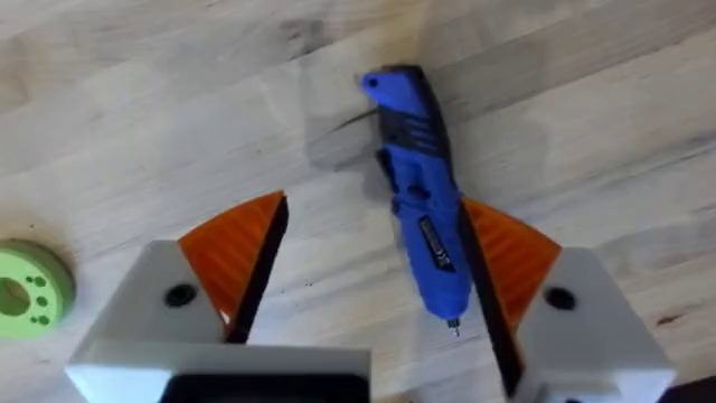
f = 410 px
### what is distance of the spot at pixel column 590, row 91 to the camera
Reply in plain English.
About 31.2 cm from the camera.

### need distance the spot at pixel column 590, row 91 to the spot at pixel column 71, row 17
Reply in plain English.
About 39.7 cm, straight-line.

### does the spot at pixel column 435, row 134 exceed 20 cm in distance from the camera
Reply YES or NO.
YES

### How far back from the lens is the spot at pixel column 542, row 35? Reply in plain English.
30.2 cm from the camera.

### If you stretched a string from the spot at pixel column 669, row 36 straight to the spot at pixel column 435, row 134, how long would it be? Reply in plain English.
Around 18.8 cm.

